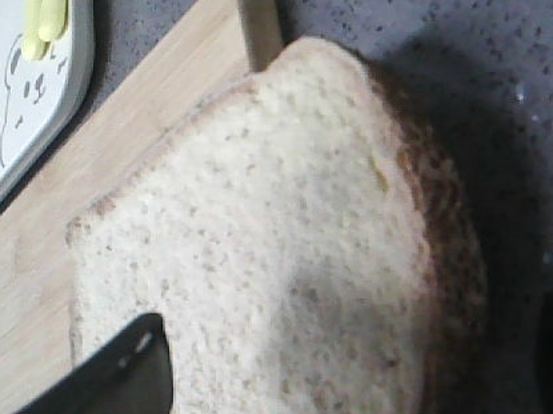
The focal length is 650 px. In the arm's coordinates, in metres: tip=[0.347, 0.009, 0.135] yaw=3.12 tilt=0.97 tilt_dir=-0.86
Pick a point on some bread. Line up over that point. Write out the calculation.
Bread: pixel (292, 228)
Spot straight below the gripper: (376, 353)
Gap right in the picture ≈ -0.022 m
Gap up in the picture ≈ 0.028 m
Picture right, in the arm's axes = (cos(yaw), sin(yaw)) = (cos(3.12), sin(3.12)) = (-1.000, 0.022)
Picture up, in the arm's axes = (-sin(yaw), cos(yaw)) = (-0.022, -1.000)
Move = gap right × picture right + gap up × picture up = -0.022 × (-1.000, 0.022) + 0.028 × (-0.022, -1.000) = (0.021, -0.028) m
New position = tip + move = (0.347, 0.009) + (0.021, -0.028) = (0.368, -0.019) m
Distance to move = √(0.021² + (-0.028)²) = 0.035 m
Lined up before moving (within 0.02 m)? 0.035 ≥ 0.02, so no
